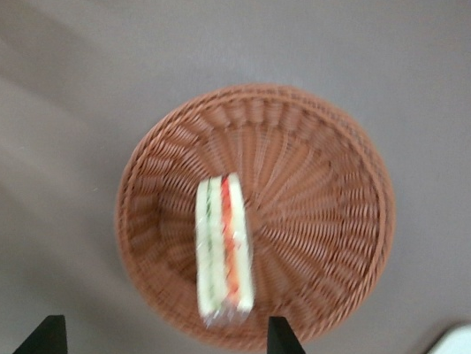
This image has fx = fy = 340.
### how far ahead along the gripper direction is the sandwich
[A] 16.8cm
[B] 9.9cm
A

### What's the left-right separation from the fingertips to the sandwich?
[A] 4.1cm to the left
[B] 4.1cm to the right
B

